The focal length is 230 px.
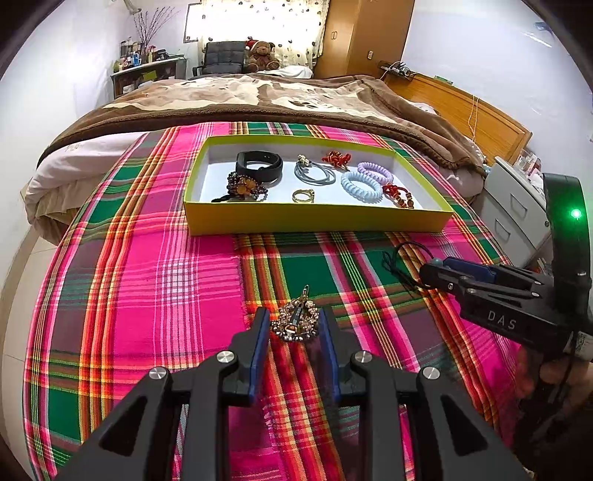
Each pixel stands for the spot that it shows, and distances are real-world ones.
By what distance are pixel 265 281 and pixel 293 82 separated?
5.624ft

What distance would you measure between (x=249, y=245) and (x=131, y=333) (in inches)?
4.44

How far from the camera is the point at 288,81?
1.307 meters

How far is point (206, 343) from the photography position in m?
0.124

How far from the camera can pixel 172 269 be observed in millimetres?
153

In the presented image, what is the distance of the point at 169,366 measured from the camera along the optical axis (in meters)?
0.109

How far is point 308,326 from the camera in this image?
13.1cm

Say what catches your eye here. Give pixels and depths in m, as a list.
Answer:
- plaid cloth (148, 296): 0.136 m
- brooch (295, 321): 0.133 m

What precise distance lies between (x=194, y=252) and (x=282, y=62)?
266.7cm

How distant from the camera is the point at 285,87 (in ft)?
3.689

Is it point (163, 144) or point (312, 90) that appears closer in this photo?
point (163, 144)

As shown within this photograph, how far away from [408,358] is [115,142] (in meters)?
0.660

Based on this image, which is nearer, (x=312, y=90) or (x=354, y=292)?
(x=354, y=292)

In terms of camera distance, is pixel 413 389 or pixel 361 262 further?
pixel 361 262

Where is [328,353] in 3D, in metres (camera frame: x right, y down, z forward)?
(0.014, 0.039, 0.084)

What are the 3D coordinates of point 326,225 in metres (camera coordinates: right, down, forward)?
(0.029, -0.026, 0.196)

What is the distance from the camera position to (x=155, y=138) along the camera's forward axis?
1.005 ft

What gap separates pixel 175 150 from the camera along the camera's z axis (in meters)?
0.279
